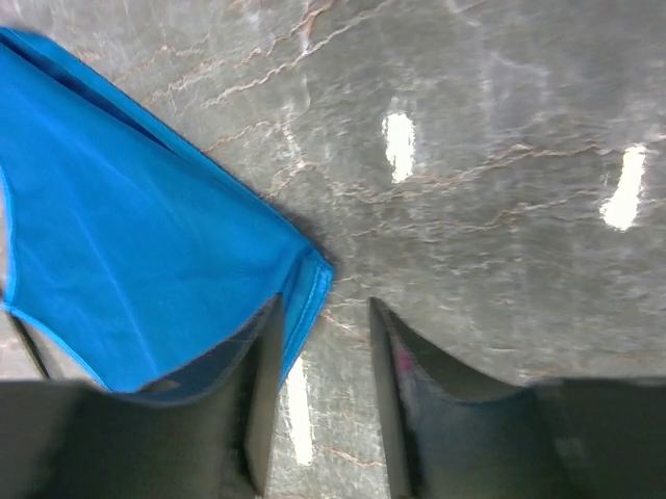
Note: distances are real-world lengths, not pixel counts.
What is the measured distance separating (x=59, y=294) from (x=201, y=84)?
0.788 feet

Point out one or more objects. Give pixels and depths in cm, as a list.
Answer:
- napkin (136, 239): 24.5 cm

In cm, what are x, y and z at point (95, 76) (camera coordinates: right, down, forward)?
(-12.6, -9.3, 21.4)

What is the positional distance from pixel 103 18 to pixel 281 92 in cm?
11.0

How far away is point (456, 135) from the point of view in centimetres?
13.8

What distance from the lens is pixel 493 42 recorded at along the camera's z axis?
0.12 metres

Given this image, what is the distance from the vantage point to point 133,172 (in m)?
0.22

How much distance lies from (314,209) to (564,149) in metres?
0.10

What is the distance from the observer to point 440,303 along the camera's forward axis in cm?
16.4

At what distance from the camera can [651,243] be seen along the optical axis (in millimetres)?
122

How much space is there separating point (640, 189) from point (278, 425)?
21.6 cm

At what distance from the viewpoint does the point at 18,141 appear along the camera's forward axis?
0.26 metres

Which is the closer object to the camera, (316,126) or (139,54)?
(316,126)

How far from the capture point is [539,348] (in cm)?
15.1

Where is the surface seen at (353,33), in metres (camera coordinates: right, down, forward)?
(0.008, -0.077, 0.143)

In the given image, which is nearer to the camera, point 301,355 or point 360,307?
point 360,307

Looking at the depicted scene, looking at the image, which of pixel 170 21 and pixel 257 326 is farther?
pixel 170 21

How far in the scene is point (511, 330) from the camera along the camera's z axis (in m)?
0.15
